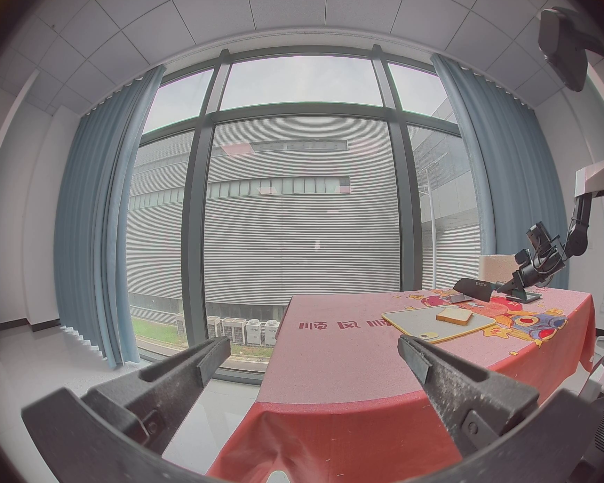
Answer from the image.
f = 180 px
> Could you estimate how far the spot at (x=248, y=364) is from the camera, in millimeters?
1098 mm
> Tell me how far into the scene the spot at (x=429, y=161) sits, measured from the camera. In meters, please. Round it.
1.14 m
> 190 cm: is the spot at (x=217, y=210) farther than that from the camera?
no
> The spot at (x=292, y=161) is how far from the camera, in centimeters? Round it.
121 cm
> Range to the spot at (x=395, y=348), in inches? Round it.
11 in
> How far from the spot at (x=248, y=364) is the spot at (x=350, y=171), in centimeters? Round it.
155 cm
